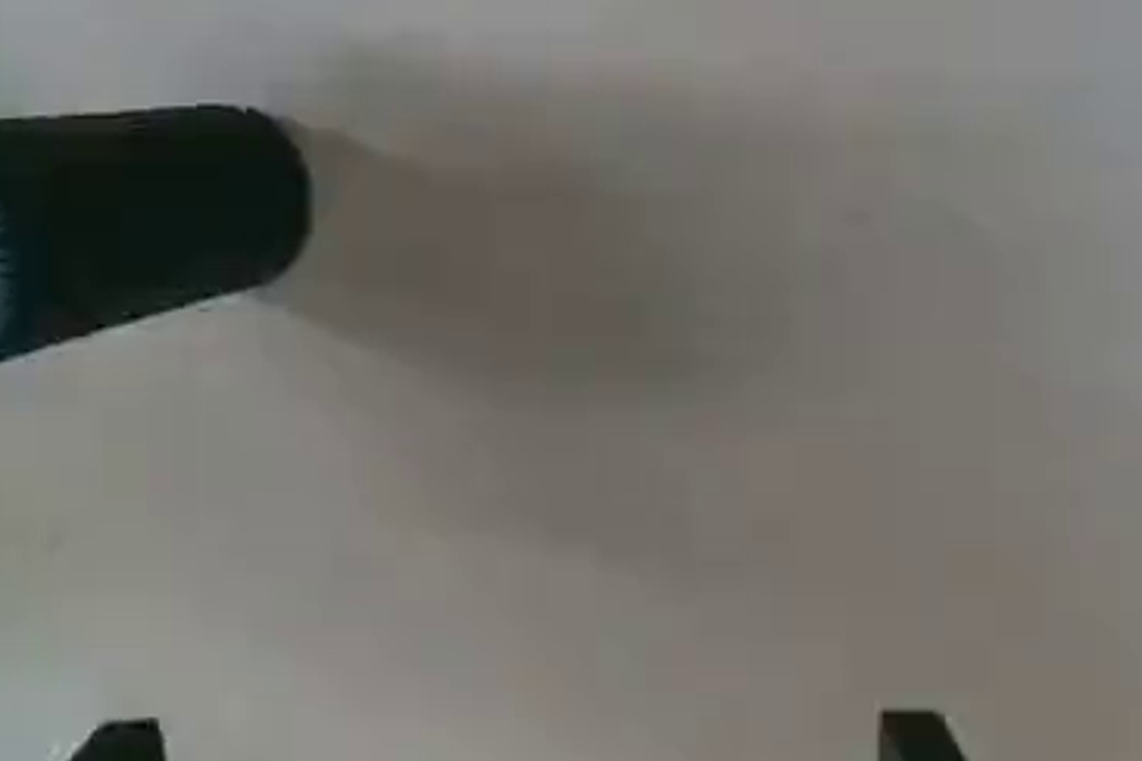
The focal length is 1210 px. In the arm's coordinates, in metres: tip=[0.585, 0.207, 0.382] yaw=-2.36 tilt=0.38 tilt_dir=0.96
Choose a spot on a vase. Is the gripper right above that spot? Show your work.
Vase: pixel (101, 235)
Going straight down, the gripper lands at: (915, 277)
Offset right in the picture ≈ -0.283 m
Offset up in the picture ≈ 0.023 m
Picture right, in the arm's axes = (cos(yaw), sin(yaw)) = (cos(-2.36), sin(-2.36)) = (-0.710, -0.704)
Picture up, in the arm's axes = (-sin(yaw), cos(yaw)) = (0.704, -0.710)
Move = offset right * picture right + offset up * picture up = -0.283 * (-0.710, -0.704) + 0.023 * (0.704, -0.710) = (0.217, 0.183) m
Target = tip + move = (0.585, 0.207) + (0.217, 0.183) = (0.802, 0.390) m
Length of the move = sqrt(0.217^2 + 0.183^2) = 0.284 m
Lined up (within 0.02 m)? 0.284 >= 0.02, so no
